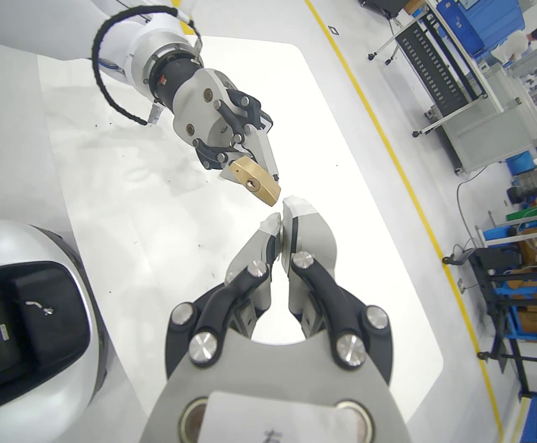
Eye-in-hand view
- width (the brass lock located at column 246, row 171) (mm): 22
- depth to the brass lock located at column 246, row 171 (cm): 15.5
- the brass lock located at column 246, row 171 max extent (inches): 1.8
